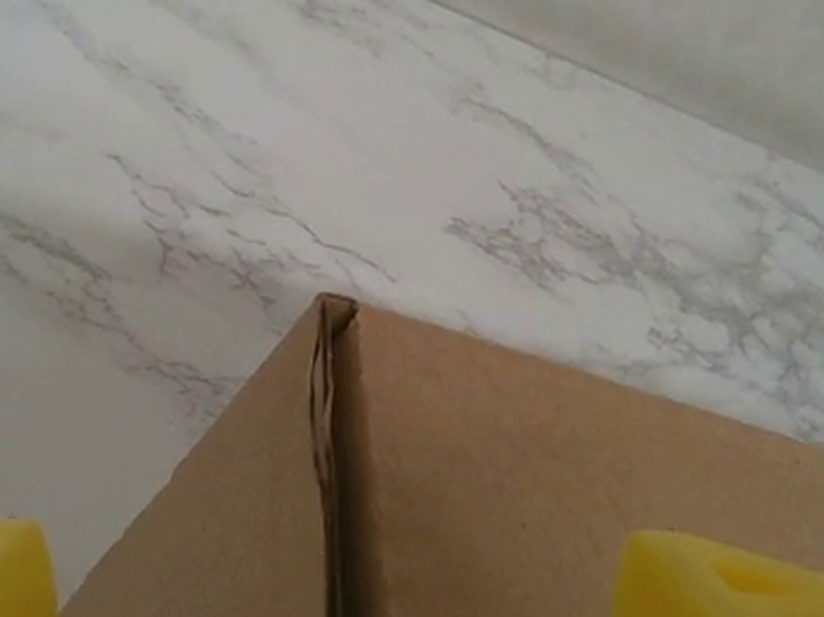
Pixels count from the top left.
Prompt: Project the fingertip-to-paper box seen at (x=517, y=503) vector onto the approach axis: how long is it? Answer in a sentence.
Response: The along-axis distance from the fingertips to the paper box seen at (x=517, y=503) works out to 19mm.

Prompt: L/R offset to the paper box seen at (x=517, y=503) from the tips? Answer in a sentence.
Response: The horizontal offset in the image from the tool tip to the paper box seen at (x=517, y=503) is 23mm to the right.

